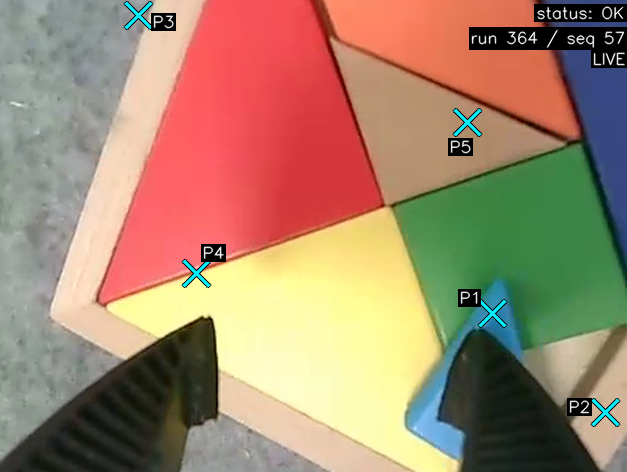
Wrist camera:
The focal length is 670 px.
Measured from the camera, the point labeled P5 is 14 cm away.
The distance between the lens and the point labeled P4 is 17 cm.
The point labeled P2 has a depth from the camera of 14 cm.
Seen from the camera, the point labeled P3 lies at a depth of 15 cm.
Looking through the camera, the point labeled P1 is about 14 cm away.
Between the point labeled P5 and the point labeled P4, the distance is 7 cm.
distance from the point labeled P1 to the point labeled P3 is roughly 10 cm
